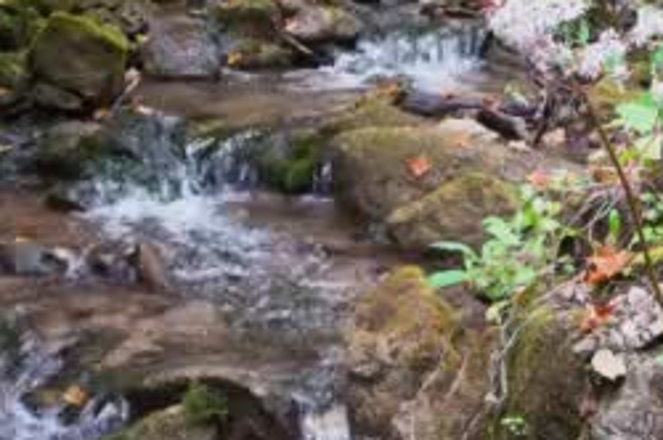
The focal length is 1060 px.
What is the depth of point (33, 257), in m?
5.320
